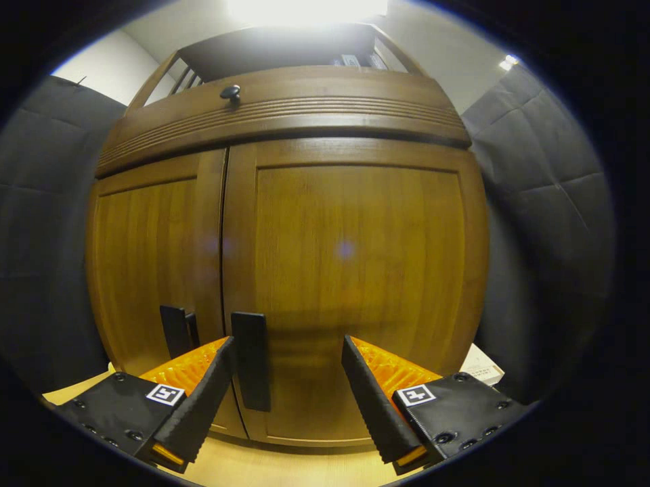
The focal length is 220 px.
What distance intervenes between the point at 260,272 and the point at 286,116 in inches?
7.41

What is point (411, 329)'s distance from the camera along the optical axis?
18.8cm

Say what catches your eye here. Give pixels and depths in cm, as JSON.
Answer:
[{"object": "dark knob", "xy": [230, 92], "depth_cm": 18.2}]

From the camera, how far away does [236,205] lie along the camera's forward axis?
0.19 m

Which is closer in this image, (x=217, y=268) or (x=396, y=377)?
(x=396, y=377)

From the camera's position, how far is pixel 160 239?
0.633ft

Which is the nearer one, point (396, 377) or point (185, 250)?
point (396, 377)

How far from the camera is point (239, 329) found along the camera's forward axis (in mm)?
173

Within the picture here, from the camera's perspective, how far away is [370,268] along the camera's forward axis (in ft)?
0.62

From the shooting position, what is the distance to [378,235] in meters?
0.19

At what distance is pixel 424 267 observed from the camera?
18.9cm

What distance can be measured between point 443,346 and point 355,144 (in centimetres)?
25.5

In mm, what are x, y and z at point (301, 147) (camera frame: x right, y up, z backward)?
(-20, 107, -194)

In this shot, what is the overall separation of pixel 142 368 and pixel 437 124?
0.56 m

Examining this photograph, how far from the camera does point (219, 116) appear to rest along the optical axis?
7.70 inches

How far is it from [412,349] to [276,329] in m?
0.14

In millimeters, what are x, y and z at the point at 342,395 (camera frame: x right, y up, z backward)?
(28, -191, -187)
